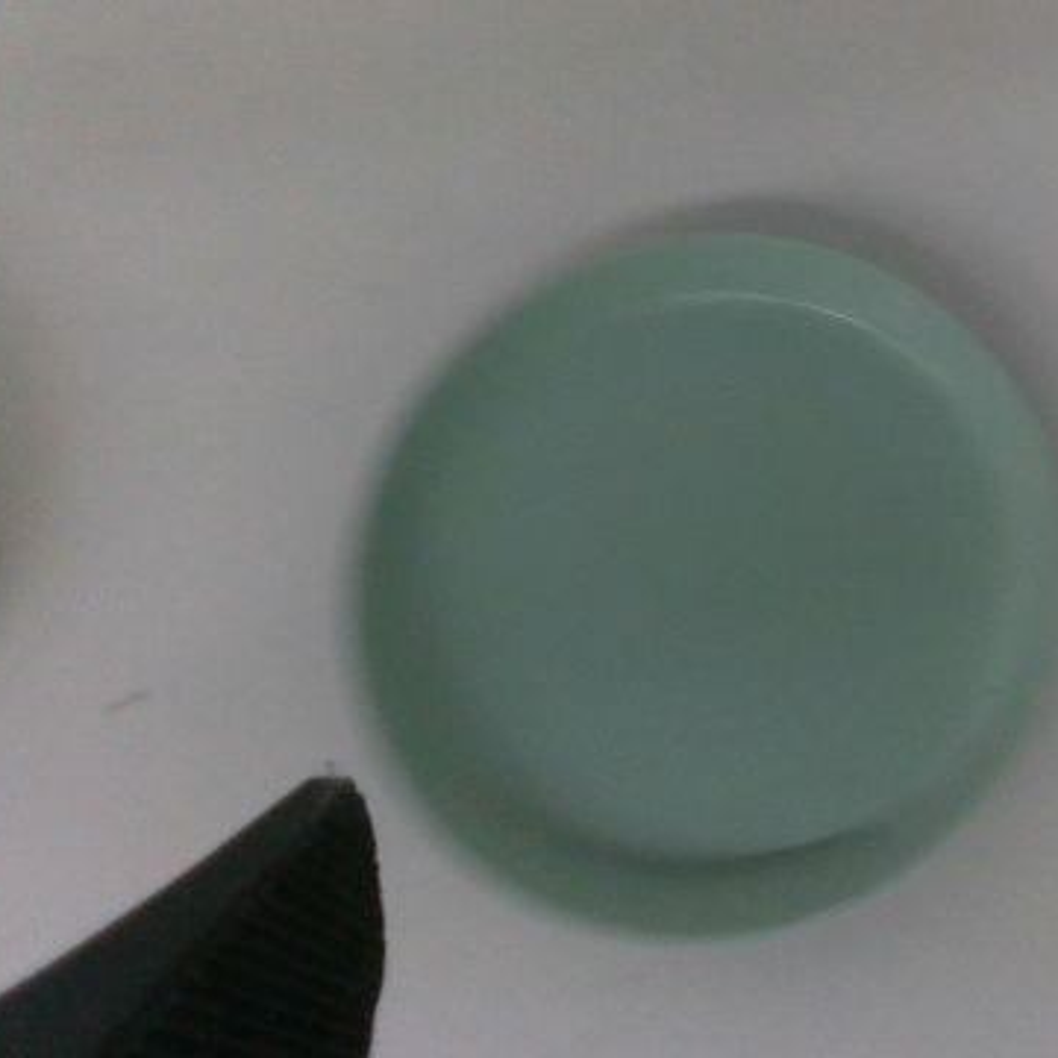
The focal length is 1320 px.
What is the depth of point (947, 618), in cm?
35.1
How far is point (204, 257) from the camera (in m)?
0.413
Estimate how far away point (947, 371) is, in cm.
37.0
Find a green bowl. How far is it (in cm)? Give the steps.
Position in the image: (721, 542)
Opposite edges: (486, 862), (932, 305)
Size in the image = √((932 − 486)² + (862 − 305)²) = 714 px
Physical size ≈ 19.2 cm
Distance from the camera = focal length × physical size ÷ size in the image = 1320 × 19.2 ÷ 714 = 35.5 cm
